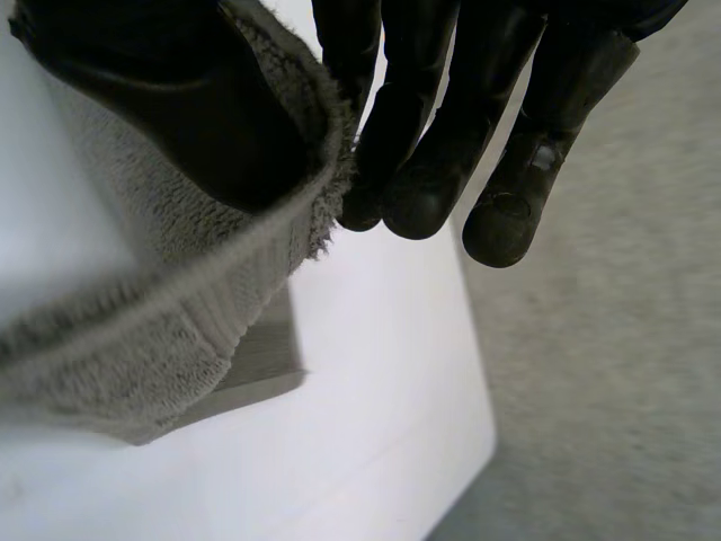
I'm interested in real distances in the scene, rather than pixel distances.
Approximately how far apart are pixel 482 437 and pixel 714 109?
0.560 m

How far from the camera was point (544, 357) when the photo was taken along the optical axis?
706 mm

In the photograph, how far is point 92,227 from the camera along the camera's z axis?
0.308 m

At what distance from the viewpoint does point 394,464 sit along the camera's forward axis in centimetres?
52.2

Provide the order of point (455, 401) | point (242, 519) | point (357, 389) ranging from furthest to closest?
point (455, 401) → point (357, 389) → point (242, 519)

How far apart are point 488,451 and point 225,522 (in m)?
0.512

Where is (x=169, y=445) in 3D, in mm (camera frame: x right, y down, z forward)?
(-136, 130, 320)

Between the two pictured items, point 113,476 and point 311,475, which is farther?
point 311,475

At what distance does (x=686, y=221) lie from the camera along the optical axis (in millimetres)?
578

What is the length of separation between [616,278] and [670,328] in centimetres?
9.3

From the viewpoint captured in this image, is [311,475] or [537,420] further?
[537,420]

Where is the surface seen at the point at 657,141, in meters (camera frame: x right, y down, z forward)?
(0.402, -0.168, 0.588)

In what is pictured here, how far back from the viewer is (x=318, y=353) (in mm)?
451

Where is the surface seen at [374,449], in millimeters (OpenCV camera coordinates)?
(20, 204, 496)

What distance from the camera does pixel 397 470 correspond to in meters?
0.523

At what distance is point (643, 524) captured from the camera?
2.110 ft

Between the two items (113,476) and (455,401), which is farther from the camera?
(455,401)

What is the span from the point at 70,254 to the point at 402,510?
449 mm

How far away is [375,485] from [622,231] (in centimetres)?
47.9

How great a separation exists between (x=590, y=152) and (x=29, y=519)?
0.722 m

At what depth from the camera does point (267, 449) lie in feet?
1.257

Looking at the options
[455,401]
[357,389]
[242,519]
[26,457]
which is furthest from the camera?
[455,401]

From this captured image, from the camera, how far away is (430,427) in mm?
597
